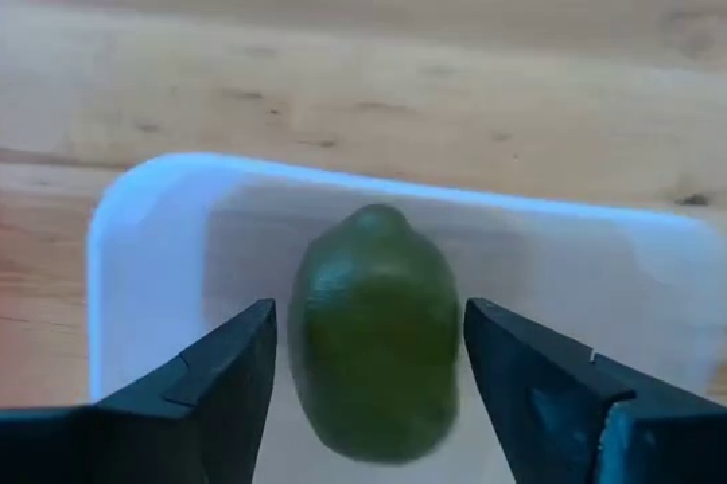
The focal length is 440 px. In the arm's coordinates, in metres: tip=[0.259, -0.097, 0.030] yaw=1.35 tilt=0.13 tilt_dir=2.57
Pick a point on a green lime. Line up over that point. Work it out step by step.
Green lime: pixel (373, 330)
Spot straight below the gripper: (381, 317)
Gap right in the image ≈ -0.002 m
Gap up in the image ≈ 0.000 m
Image right, in the arm's axes = (cos(yaw), sin(yaw)) = (cos(1.35), sin(1.35)) = (0.219, 0.976)
Image up, in the arm's axes = (-sin(yaw), cos(yaw)) = (-0.976, 0.219)
Move = gap right * image right + gap up * image up = -0.002 * (0.219, 0.976) + 0.000 * (-0.976, 0.219) = (0.000, -0.002) m
Goal = tip + move = (0.259, -0.097) + (0.000, -0.002) = (0.259, -0.099) m
Distance to move = sqrt(0.000^2 + (-0.002)^2) = 0.002 m
Lined up to begin with (within 0.02 m)? 0.002 < 0.02, so yes
